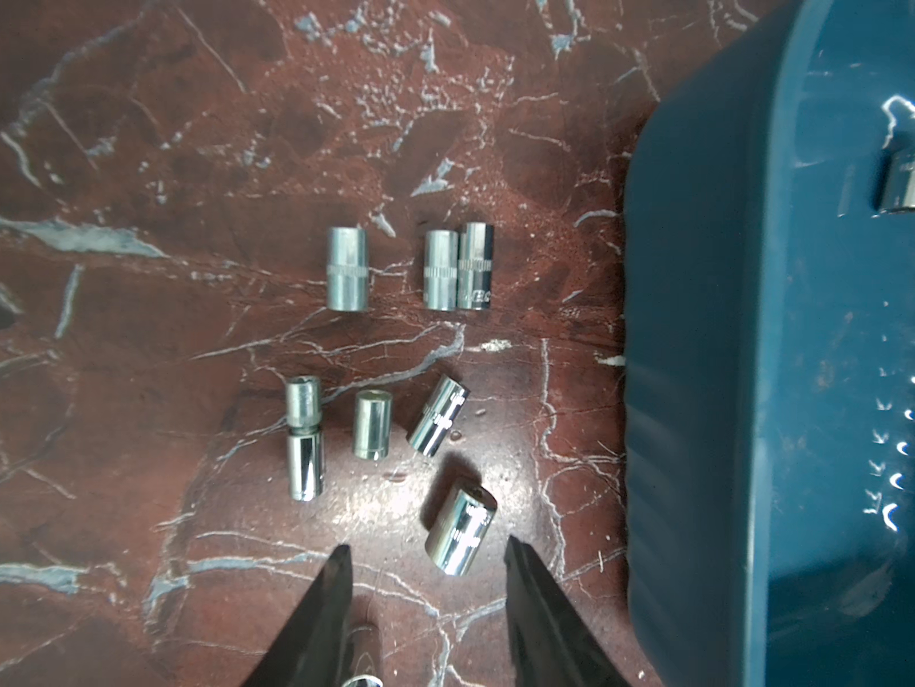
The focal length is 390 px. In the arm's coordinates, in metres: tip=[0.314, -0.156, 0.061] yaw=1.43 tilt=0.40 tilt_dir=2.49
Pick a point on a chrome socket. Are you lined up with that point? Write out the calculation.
Chrome socket: pixel (445, 402)
Spot straight below the gripper: (406, 473)
Error right in the picture ≈ 0.011 m
Error up in the picture ≈ 0.027 m
Picture right, in the arm's axes = (cos(yaw), sin(yaw)) = (cos(1.43), sin(1.43)) = (0.140, 0.990)
Picture up, in the arm's axes = (-sin(yaw), cos(yaw)) = (-0.990, 0.140)
Move = error right × picture right + error up × picture up = 0.011 × (0.140, 0.990) + 0.027 × (-0.990, 0.140) = (-0.025, 0.015) m
New position = tip + move = (0.314, -0.156) + (-0.025, 0.015) = (0.289, -0.141) m
Length of the move = √((-0.025)² + 0.015²) = 0.029 m
Lined up (within 0.02 m)? 0.029 ≥ 0.02, so no
